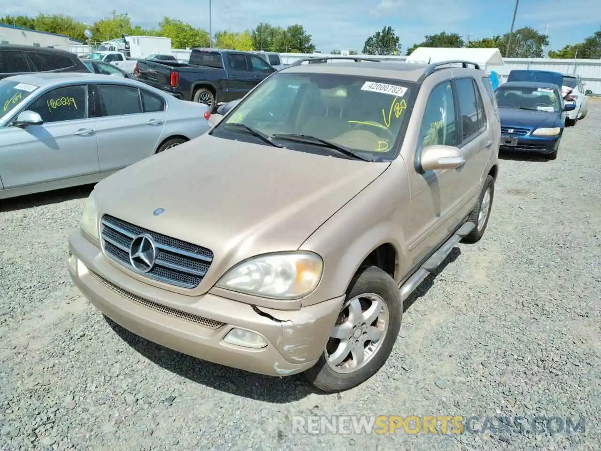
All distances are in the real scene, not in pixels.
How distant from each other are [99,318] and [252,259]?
178 centimetres

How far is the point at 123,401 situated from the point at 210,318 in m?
0.89

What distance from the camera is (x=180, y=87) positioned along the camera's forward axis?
1294cm

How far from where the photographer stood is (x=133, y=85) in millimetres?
6418

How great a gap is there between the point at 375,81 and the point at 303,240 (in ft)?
5.93

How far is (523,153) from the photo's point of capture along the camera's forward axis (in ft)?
35.1

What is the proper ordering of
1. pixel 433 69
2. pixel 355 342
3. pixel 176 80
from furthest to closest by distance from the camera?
1. pixel 176 80
2. pixel 433 69
3. pixel 355 342

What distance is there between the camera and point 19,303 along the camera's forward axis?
3.58 m

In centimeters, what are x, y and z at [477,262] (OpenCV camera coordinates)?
(182, 39, 478)

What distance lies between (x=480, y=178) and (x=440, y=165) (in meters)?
1.75

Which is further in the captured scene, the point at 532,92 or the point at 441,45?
the point at 441,45

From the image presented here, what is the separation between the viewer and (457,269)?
4617mm

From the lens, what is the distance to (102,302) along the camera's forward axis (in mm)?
2676

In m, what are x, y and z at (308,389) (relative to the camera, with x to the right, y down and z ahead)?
(0.05, 1.01, 2.86)

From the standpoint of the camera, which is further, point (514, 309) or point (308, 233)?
point (514, 309)

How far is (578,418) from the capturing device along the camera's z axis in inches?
106

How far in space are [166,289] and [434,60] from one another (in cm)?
1835

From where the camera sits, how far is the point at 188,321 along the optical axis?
7.79 ft

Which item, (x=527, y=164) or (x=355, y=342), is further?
(x=527, y=164)

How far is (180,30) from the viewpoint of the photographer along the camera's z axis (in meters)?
68.1

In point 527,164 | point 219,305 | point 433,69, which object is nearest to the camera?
point 219,305

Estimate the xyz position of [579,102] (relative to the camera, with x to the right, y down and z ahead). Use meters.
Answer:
(9.77, -4.30, 16.23)

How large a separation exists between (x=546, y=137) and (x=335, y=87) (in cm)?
776
